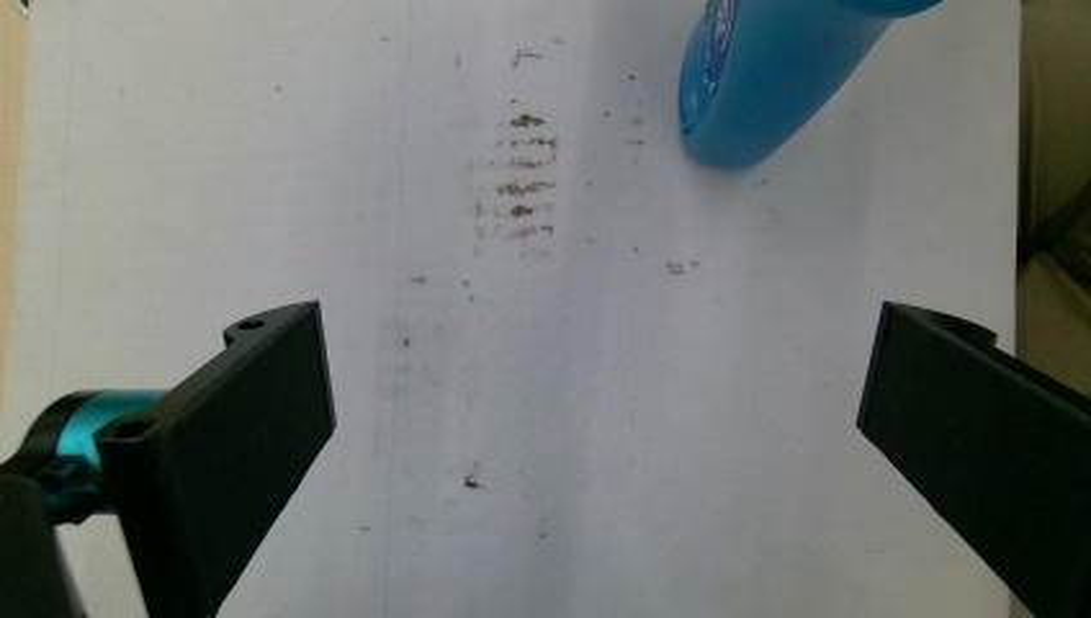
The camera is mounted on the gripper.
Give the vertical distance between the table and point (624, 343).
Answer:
0.0 centimeters
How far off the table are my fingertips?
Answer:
16.1 centimeters
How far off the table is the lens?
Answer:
27.5 centimeters
